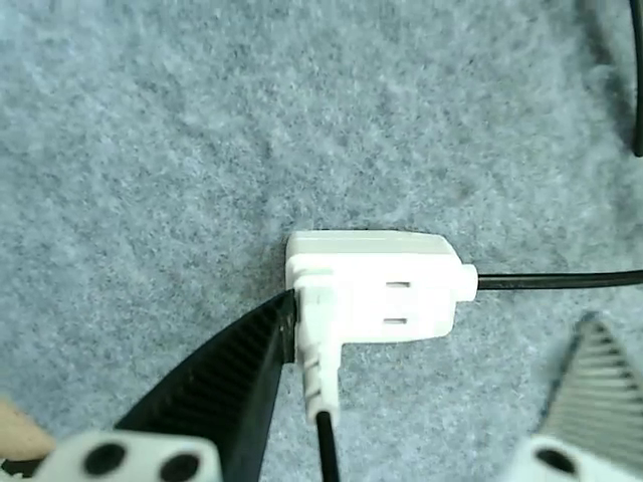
**Question:** How far is the spot at [154, 418] from me, looking through this camera?
**Answer:** 0.082 meters

**Question:** In this picture, how far from the camera is the spot at [75, 115]?
**Answer:** 0.121 meters

**Question:** Using depth, how far is the white socket near [382, 286] from the angled plug near [313, 351]?
**Answer:** 0.027 meters

**Question:** Find the real distance, not the image one, between the spot at [75, 115] and the spot at [96, 387].
**Answer:** 0.094 meters

**Question:** Let me know the depth of the spot at [283, 269].
**Answer:** 0.141 meters

**Question:** Nearer to camera: the spot at [18, 61], or the spot at [96, 387]?
**Answer:** the spot at [18, 61]

**Question:** Now find how far the spot at [574, 99] is from the spot at [633, 98].
**Answer:** 0.016 meters

